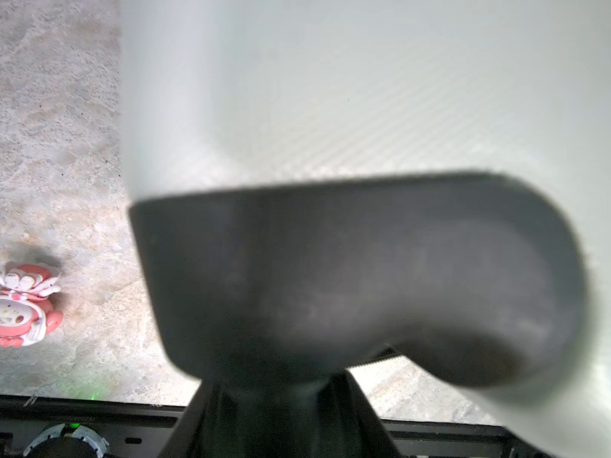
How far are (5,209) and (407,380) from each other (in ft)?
1.433

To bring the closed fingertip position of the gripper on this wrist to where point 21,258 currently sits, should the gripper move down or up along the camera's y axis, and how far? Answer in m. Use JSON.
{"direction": "up", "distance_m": 0.027}

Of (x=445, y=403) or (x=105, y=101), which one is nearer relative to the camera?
(x=105, y=101)

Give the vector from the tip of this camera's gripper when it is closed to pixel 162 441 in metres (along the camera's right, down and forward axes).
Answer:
(-0.134, 0.148, 0.147)

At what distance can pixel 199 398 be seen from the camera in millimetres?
72

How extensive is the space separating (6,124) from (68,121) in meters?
0.048

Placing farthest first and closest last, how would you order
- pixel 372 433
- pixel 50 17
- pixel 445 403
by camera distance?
pixel 445 403 > pixel 50 17 > pixel 372 433

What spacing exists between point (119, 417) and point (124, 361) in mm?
52

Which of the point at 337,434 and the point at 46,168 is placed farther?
the point at 46,168

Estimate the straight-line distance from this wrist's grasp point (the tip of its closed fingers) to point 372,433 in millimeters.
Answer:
40

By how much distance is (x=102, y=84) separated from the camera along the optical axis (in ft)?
0.673

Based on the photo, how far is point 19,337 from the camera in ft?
0.589

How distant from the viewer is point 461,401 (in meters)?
0.338

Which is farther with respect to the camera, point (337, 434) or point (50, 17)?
point (50, 17)

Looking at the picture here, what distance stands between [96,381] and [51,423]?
0.157 ft

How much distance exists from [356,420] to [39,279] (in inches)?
10.13

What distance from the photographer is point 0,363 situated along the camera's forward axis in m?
0.204

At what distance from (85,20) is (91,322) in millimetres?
248

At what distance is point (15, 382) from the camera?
0.208 metres

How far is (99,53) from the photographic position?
0.664 ft

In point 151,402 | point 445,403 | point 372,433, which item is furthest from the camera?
point 445,403

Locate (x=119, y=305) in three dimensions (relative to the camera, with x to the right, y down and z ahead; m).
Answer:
(-0.176, 0.068, 0.225)

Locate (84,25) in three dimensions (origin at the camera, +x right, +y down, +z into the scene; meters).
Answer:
(-0.186, -0.160, 0.198)

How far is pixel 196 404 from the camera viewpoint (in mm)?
69

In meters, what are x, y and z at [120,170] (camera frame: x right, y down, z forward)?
(-0.168, -0.049, 0.215)

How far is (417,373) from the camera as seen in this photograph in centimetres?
31.7

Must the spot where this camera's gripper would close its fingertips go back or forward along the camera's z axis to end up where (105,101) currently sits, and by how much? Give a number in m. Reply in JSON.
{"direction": "forward", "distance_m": 0.113}
